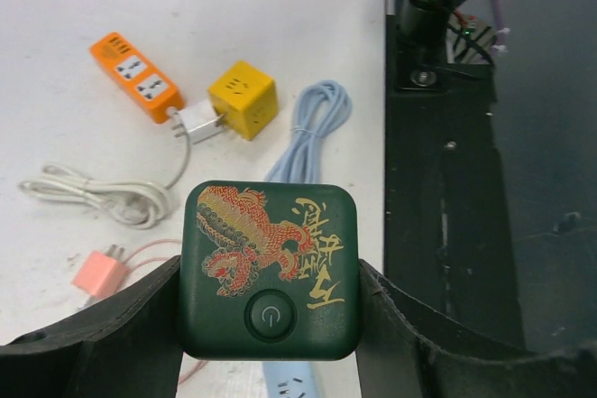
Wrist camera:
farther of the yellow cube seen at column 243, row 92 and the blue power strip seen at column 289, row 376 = the yellow cube
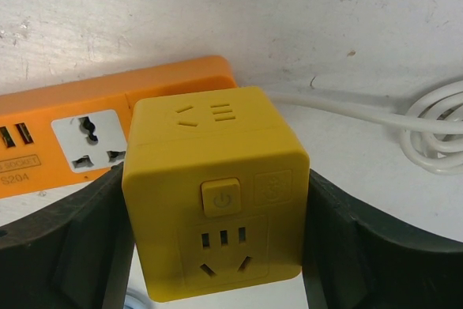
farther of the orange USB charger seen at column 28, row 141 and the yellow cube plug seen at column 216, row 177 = the orange USB charger
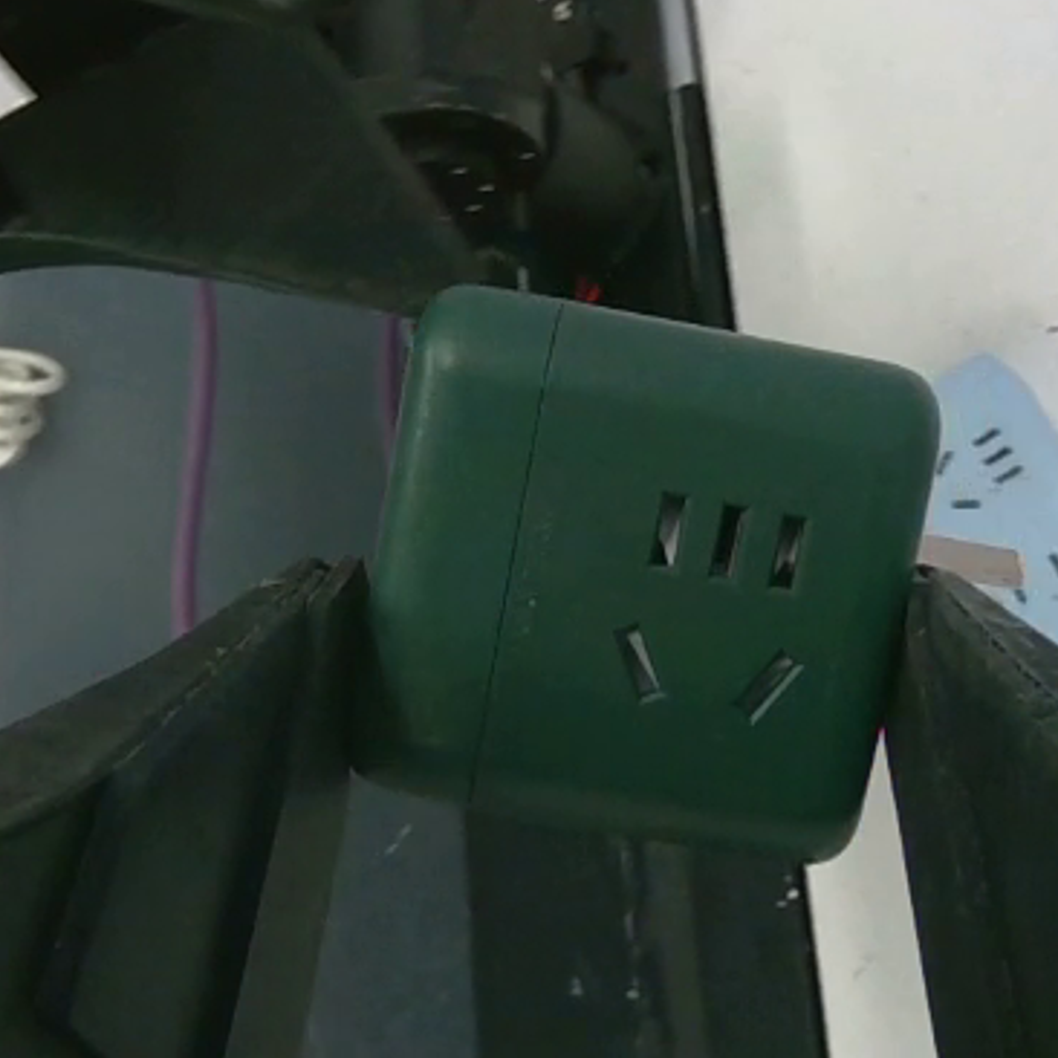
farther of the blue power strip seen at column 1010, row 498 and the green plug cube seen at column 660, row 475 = the blue power strip
